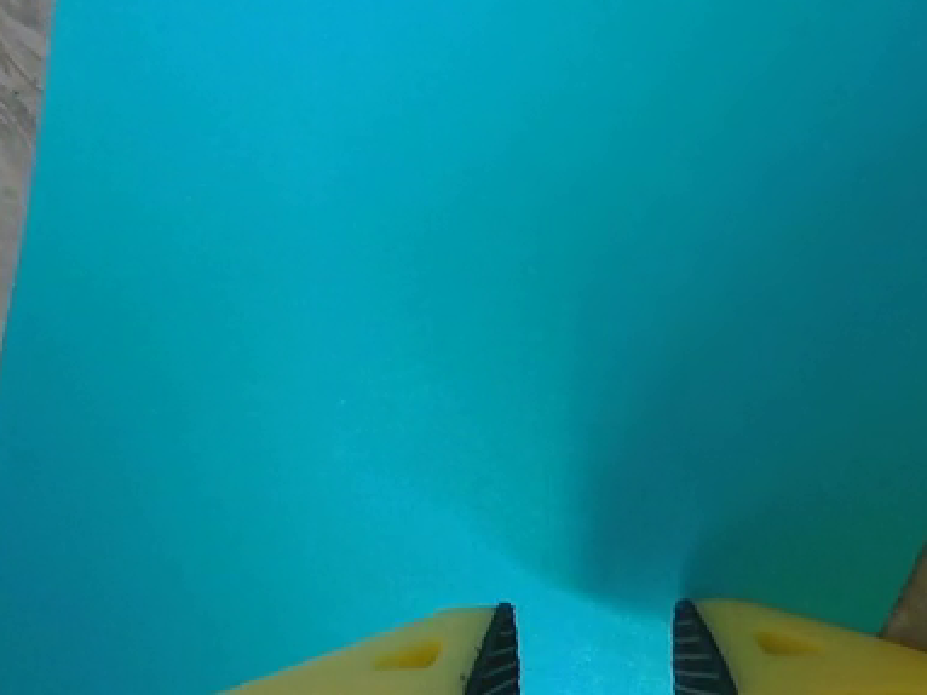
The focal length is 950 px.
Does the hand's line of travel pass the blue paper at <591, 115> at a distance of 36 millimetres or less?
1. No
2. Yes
1. No
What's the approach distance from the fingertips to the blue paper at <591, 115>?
6 millimetres
